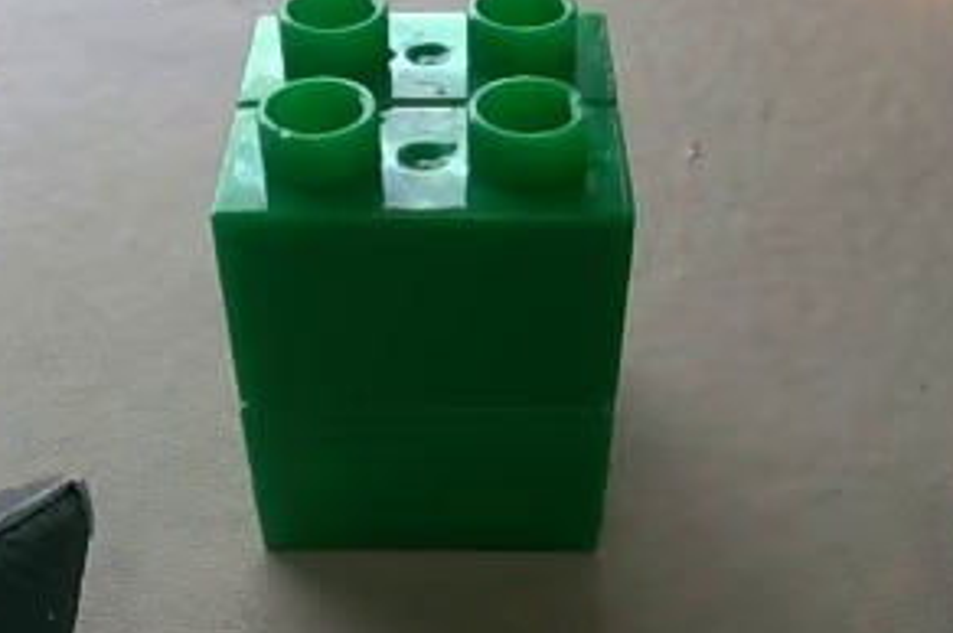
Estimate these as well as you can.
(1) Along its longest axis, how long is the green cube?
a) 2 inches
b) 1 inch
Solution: a)
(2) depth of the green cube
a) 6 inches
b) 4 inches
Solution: b)
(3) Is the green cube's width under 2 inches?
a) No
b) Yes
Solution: b)
